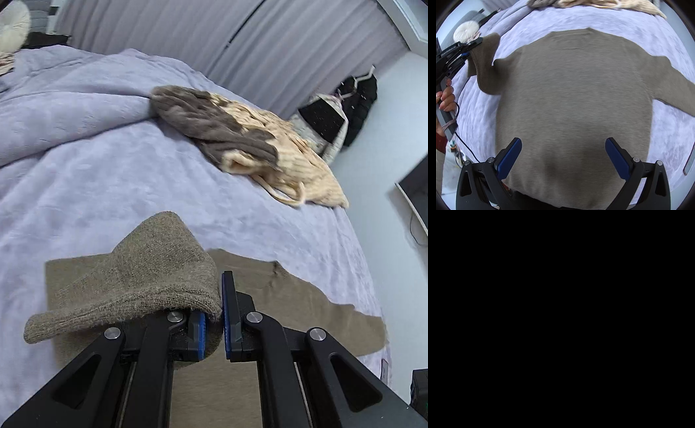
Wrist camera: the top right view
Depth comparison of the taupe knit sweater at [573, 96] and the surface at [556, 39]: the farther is the surface at [556, 39].
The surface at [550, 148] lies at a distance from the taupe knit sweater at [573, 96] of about 0.118 meters.
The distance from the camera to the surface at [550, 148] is 0.196 meters.
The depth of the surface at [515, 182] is 0.213 meters.
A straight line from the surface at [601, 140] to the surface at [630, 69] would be 0.185 meters long.
